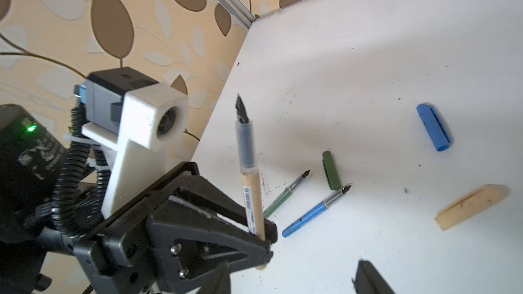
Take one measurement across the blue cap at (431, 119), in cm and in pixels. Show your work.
Real size ≈ 5.7 cm
Edges: (424, 103), (446, 149)
Size in the image = sqrt((446 - 424)^2 + (149 - 103)^2) = 51 px
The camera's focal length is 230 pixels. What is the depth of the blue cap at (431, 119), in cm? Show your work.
Depth = focal length * real size / size in the image = 230 * 5.7 / 51 = 25.7 cm
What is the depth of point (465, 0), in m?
0.300
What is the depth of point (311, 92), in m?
0.422
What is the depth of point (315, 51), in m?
0.463
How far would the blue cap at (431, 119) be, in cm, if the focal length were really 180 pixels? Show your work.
Depth = focal length * real size / size in the image = 180 * 5.7 / 51 = 20.1 cm
